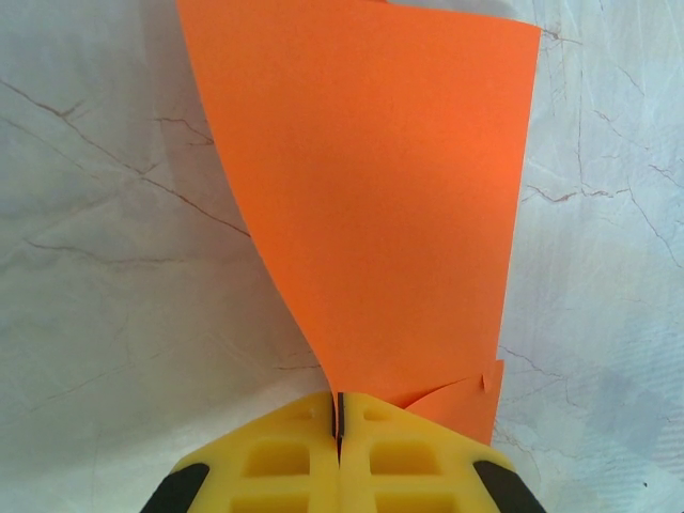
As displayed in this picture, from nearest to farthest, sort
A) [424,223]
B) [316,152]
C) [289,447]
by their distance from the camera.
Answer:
[289,447]
[316,152]
[424,223]

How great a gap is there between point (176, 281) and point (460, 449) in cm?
6.1

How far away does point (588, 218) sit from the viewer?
6.35 inches

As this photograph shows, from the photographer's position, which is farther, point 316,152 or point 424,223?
point 424,223

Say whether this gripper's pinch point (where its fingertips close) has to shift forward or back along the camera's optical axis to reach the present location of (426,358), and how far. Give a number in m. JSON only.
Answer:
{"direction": "forward", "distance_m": 0.034}

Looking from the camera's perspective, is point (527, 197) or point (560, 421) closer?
point (527, 197)

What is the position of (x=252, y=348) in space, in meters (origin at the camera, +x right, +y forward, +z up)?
(-0.020, 0.099, -0.022)

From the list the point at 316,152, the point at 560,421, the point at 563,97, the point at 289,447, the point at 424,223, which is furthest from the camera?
the point at 560,421

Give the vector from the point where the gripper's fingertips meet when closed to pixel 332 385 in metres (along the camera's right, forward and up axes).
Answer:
(-0.002, 0.020, 0.001)

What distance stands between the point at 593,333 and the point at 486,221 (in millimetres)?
108

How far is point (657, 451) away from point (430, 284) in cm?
29.7

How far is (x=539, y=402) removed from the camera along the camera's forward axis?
7.18 inches

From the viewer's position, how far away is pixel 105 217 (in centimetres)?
7.6

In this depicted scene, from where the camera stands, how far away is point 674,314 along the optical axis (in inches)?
9.40

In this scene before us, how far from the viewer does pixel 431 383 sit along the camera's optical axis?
5.16 inches

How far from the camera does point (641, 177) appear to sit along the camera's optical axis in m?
0.175

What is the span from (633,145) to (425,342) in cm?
12.1

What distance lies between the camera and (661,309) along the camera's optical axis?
22.6cm

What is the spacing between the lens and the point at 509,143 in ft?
0.403

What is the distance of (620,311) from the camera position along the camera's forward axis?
200 millimetres

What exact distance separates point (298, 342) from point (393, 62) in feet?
0.231

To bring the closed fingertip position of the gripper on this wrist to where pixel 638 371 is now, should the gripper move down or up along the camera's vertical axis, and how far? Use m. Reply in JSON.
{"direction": "down", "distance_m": 0.029}

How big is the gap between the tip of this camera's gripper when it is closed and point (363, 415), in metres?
0.016

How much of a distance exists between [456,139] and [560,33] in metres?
0.052

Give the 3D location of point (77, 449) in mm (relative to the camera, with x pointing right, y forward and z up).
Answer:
(-52, 84, -39)

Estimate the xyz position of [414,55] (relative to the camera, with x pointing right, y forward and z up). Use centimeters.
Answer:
(1.8, 9.7, 4.7)
